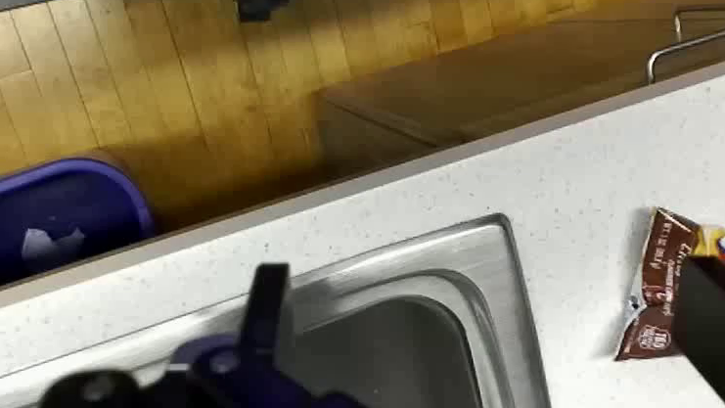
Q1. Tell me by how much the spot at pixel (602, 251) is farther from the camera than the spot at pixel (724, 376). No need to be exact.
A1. That's about 378mm.

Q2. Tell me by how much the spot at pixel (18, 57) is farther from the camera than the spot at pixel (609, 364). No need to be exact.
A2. That's about 615mm.

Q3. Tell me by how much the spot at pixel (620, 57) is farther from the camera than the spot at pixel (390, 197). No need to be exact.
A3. That's about 452mm.

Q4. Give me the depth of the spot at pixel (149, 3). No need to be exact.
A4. I'd say 1198mm.

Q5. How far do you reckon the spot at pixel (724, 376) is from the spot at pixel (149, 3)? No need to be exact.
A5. The distance is about 1200mm.

